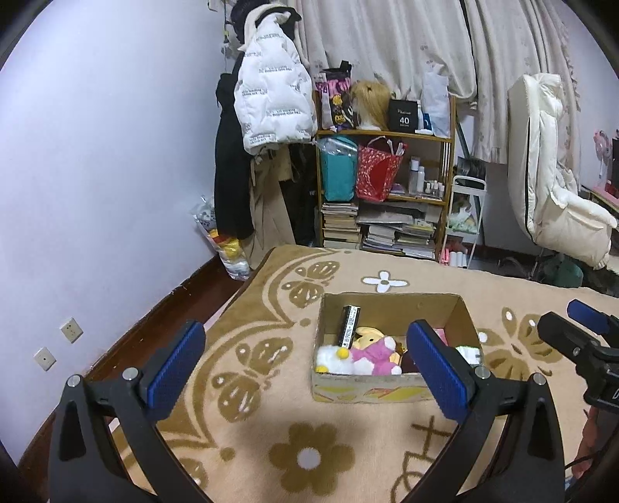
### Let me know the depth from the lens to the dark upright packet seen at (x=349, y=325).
About 33.7 cm from the camera.

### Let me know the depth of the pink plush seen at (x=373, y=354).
About 29.5 cm from the camera.

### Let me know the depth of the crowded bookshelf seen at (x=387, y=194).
About 111.3 cm from the camera.

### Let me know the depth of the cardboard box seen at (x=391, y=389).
About 27.5 cm from the camera.

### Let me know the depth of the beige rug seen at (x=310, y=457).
About 24.4 cm from the camera.

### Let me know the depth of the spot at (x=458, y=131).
About 104.8 cm from the camera.

